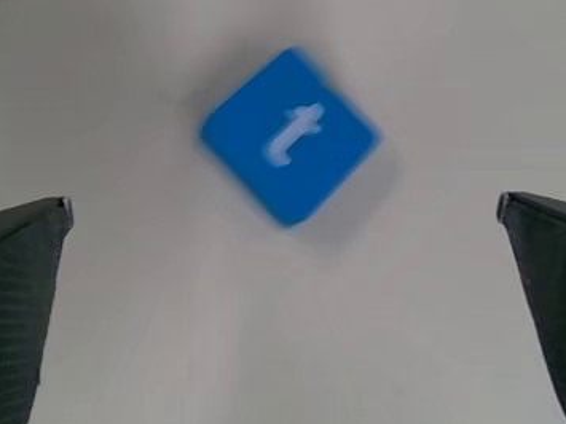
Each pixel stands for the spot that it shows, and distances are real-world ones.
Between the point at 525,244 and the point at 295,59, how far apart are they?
0.088m

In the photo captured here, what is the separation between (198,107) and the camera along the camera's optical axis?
0.177 m

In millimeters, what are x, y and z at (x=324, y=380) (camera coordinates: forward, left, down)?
(170, -11, 44)

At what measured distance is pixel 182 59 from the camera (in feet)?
0.582

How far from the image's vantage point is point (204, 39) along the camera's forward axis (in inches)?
7.09

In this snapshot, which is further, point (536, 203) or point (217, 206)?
point (217, 206)

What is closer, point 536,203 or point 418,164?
point 536,203

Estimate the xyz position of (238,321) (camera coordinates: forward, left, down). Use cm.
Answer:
(16.8, 1.2, 2.8)

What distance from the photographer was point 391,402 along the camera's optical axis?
0.172 meters

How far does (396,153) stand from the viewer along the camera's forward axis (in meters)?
0.186

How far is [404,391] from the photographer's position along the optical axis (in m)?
0.172

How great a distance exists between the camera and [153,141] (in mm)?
172

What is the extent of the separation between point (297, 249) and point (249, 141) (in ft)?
0.110

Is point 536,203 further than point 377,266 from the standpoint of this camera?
No

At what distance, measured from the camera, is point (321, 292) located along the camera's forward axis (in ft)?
0.570

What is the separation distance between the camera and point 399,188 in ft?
0.603

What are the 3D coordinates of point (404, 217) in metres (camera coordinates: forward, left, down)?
(0.182, -0.034, 0.001)

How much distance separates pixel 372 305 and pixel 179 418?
5.8 centimetres

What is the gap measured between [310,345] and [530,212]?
3.41 inches

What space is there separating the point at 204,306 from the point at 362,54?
88mm
